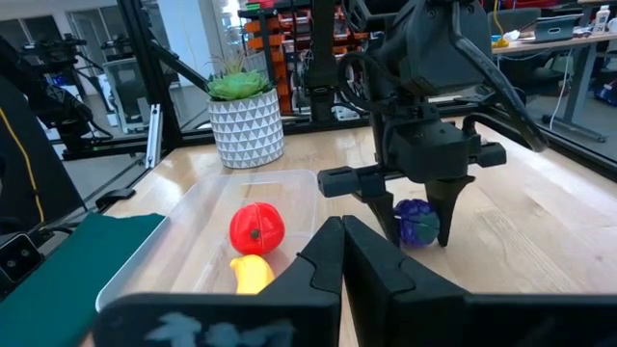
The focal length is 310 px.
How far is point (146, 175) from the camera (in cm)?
60.9
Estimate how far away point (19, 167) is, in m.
2.021
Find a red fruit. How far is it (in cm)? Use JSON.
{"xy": [255, 226], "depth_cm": 31.6}
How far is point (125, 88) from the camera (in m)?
3.253
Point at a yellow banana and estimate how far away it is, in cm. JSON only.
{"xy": [252, 268], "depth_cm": 28.2}
